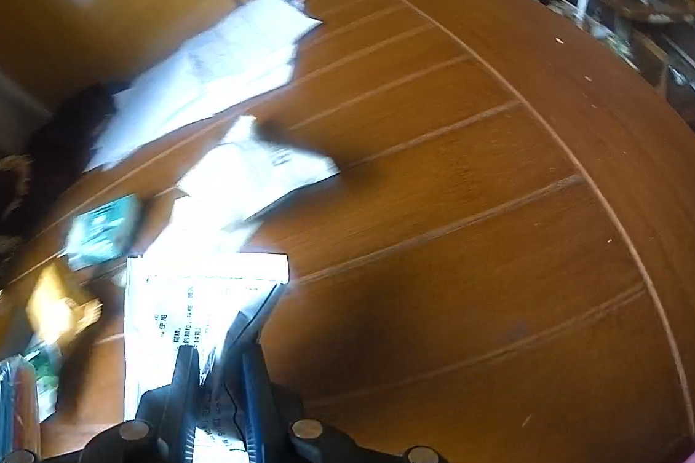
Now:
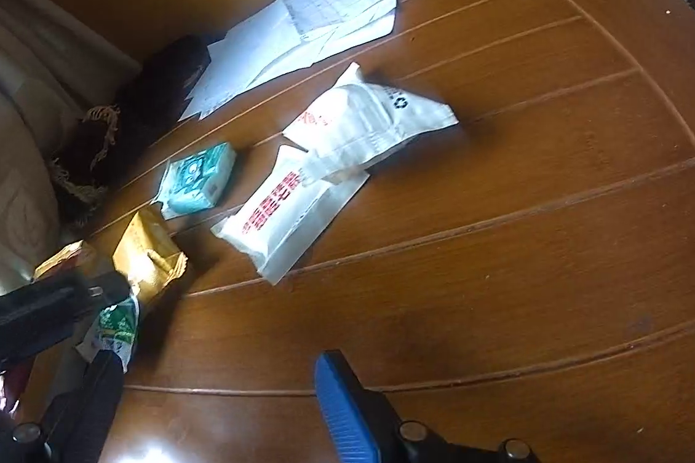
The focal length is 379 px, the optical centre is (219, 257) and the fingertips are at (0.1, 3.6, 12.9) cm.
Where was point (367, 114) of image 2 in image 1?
[250, 172]
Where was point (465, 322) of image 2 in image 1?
[352, 345]
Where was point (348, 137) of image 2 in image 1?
[234, 193]
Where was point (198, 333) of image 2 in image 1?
[112, 376]
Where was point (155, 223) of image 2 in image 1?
[67, 274]
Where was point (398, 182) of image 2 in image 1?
[285, 226]
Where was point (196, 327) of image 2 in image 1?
[109, 371]
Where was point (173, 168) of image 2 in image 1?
[80, 221]
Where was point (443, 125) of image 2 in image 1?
[318, 179]
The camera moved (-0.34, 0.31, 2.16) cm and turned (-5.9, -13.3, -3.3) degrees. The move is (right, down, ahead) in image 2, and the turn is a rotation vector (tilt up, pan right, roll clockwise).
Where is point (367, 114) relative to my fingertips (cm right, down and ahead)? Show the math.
Same point in image 1: (250, 172)
Lens distortion: too large to triangulate
Depth by eye ~ 14.5 cm
Right of the camera ~ 6.3 cm
Down from the camera ~ -6.1 cm
Offset = (right, down, depth) - fingertips = (6.3, -6.1, 14.5) - (0.1, 3.6, 12.9) = (6.2, -9.7, 1.6) cm
Between the fingers? no
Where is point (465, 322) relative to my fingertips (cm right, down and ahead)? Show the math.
Same point in image 1: (352, 345)
Lens distortion: too large to triangulate
Depth by eye ~ 11.7 cm
Right of the camera ~ 9.1 cm
Down from the camera ~ 2.4 cm
Offset = (right, down, depth) - fingertips = (9.1, 2.4, 11.7) - (0.1, 3.6, 12.9) = (9.0, -1.2, -1.2) cm
Between the fingers? no
